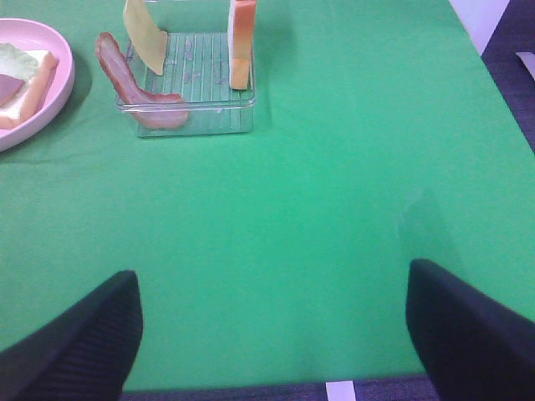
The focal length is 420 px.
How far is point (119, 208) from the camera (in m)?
0.389
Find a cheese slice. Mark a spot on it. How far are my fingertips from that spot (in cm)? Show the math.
Where the fingertips would meet: pixel (268, 293), depth ≈ 12.0 cm
Cheese slice: pixel (242, 12), depth ≈ 38.6 cm
Ahead = object depth - fingertip depth = 38.6 - 12.0 = 26.6 cm
Right of the fingertips ≈ -2.3 cm
Down from the fingertips ≈ -19.0 cm
Straight-line distance = sqrt(ahead^2 + right^2 + down^2) = sqrt(26.6^2 + (-2.3)^2 + (-19.0)^2) = 32.8 cm
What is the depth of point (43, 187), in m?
0.402
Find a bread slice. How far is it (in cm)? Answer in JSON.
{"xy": [25, 104], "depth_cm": 43.6}
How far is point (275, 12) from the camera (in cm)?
56.2
